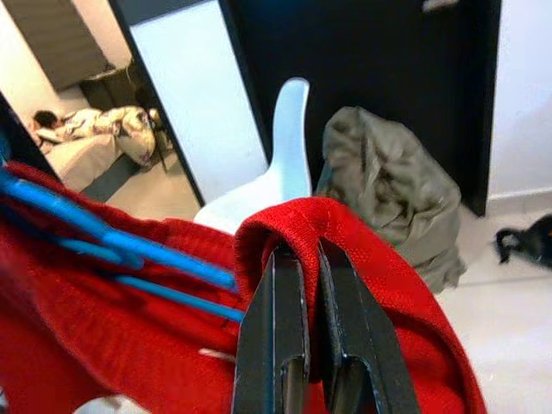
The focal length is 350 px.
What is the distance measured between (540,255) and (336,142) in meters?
0.71

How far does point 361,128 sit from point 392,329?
110.4 centimetres

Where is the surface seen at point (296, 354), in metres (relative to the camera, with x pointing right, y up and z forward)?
(0.004, -0.029, 0.065)

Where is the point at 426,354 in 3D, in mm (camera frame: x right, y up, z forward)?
(44, -45, 101)

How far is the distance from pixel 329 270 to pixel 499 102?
1.30 metres

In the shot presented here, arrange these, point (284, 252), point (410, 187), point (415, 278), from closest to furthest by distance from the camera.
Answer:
point (284, 252), point (415, 278), point (410, 187)

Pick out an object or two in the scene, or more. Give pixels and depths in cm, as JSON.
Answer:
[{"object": "garment", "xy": [346, 232], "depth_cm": 11.8}]

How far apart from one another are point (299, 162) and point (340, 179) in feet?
0.66

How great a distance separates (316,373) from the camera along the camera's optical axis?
0.253ft

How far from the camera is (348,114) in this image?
1174mm

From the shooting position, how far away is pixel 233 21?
1.09 metres

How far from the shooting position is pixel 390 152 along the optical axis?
1.06 m

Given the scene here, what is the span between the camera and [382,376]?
0.208ft

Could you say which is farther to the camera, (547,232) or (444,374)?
(547,232)

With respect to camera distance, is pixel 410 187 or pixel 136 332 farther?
pixel 410 187

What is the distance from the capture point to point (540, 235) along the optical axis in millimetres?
1085

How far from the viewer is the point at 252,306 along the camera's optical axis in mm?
76

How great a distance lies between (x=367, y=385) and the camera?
0.06m
